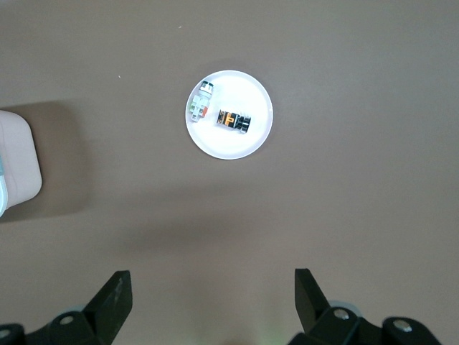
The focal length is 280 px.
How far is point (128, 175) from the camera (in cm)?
62.4
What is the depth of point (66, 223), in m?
0.644
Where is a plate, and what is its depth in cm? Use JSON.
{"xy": [238, 93], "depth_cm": 59.0}
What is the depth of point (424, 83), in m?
0.573
